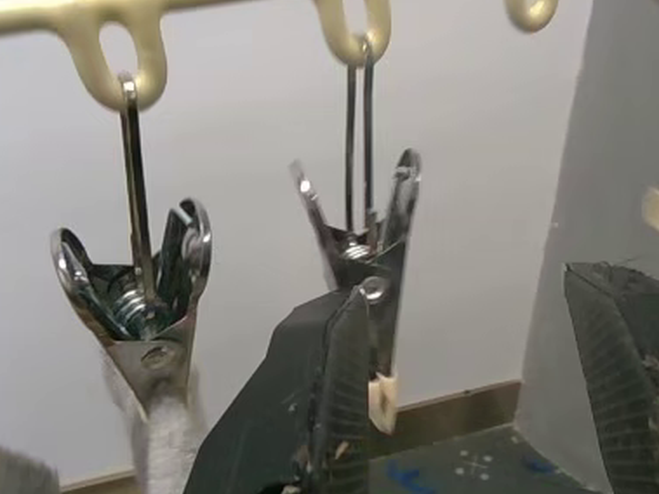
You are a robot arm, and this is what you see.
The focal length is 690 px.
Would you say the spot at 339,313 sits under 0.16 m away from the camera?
Yes.
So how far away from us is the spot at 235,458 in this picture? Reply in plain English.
Looking through the camera, the spot at 235,458 is about 7.0 cm away.
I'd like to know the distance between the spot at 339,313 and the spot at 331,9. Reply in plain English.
Measured point to point, the spot at 339,313 and the spot at 331,9 are 5.1 cm apart.
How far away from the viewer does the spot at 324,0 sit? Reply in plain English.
The estimated depth of the spot at 324,0 from the camera is 11.3 cm.
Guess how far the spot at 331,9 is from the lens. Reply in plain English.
The camera is separated from the spot at 331,9 by 11.3 cm.
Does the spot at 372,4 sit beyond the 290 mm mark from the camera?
No.
